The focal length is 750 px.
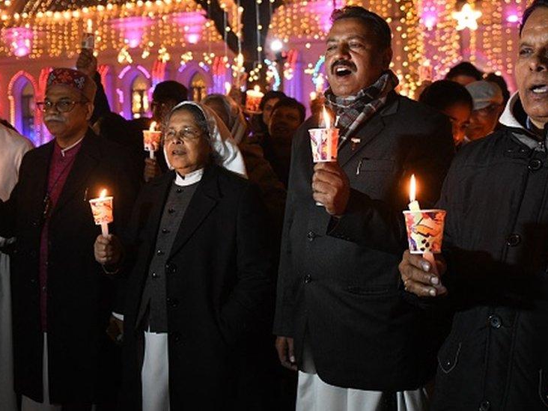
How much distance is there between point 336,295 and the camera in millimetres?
3440

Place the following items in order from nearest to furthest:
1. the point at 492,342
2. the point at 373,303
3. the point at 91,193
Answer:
the point at 492,342, the point at 373,303, the point at 91,193

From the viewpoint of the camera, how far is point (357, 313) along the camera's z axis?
11.1 ft

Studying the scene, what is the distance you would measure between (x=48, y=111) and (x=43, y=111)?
0.24 feet

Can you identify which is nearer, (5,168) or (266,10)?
(5,168)

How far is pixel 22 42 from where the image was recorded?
32998mm

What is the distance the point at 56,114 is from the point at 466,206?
129 inches

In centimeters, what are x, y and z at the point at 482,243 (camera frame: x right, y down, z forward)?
(73, 13, 259)

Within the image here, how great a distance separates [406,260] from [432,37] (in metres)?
17.7

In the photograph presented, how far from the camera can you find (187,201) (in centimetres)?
446

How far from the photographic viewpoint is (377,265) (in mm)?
3400

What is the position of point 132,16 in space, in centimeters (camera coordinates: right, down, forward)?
(-569, -764, 3019)

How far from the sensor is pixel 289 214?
154 inches

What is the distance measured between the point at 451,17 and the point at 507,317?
1761cm

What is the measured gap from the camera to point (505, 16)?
18.6 metres

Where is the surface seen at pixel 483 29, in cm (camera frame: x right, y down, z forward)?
(524, -439, 1853)

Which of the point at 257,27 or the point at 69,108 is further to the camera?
the point at 257,27

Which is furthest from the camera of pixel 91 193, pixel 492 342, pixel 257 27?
pixel 257 27

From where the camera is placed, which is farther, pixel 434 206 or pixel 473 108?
pixel 473 108

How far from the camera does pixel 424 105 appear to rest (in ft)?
11.8

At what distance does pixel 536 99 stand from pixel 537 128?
16cm

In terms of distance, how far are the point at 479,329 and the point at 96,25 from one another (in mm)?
30319

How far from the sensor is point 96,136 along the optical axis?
5188 millimetres
